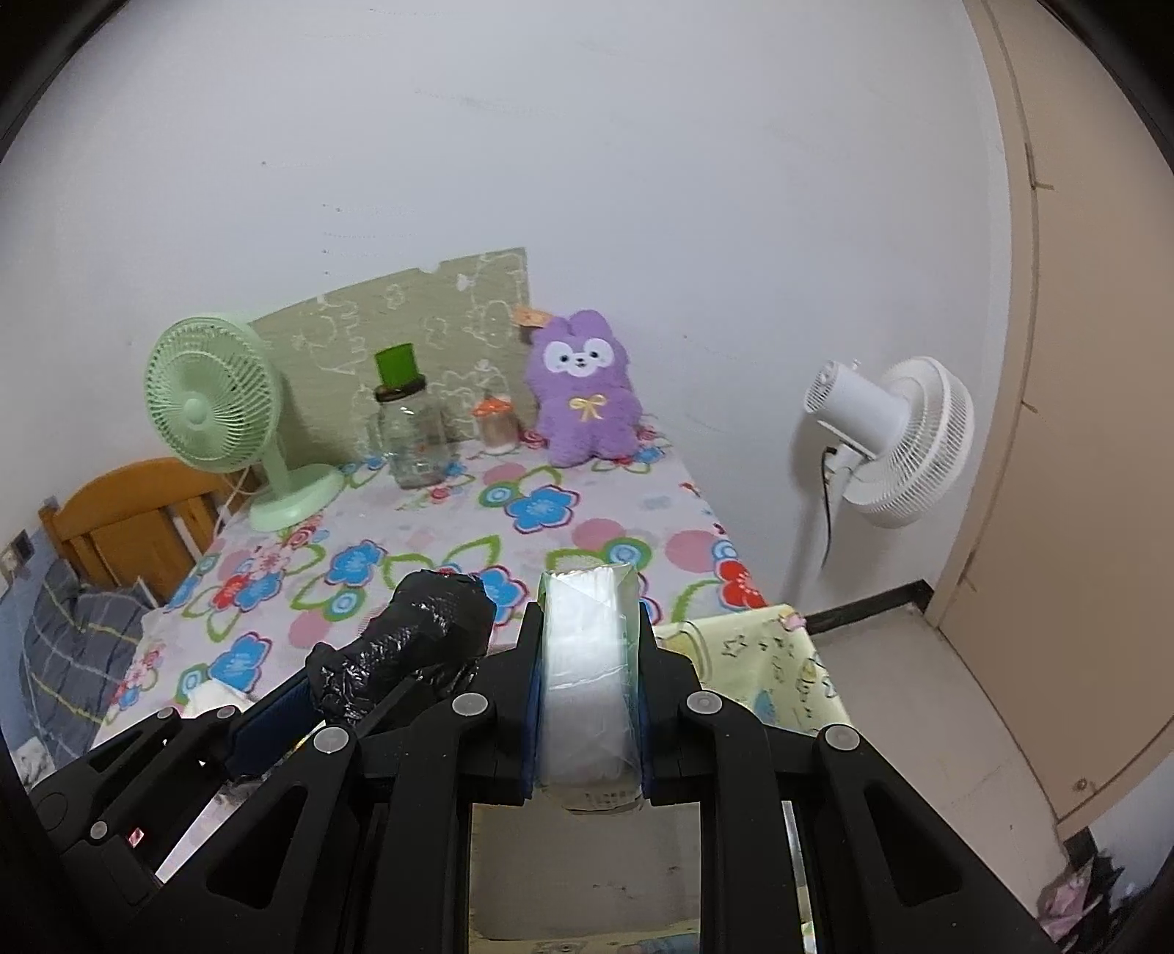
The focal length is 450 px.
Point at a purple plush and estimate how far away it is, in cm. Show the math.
Position in the image: (577, 372)
Opposite edges: (537, 399), (628, 379)
Span in pixels = sqrt((628 - 537)**2 + (399 - 379)**2) = 93 px
Actual span ~ 12.5 cm
Depth = focal length * actual span / span in pixels = 450 * 12.5 / 93 = 60.5 cm
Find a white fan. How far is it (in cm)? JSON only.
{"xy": [907, 428], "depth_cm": 54.7}
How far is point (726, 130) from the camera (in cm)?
49.0
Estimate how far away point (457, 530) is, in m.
0.494
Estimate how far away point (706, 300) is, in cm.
63.9
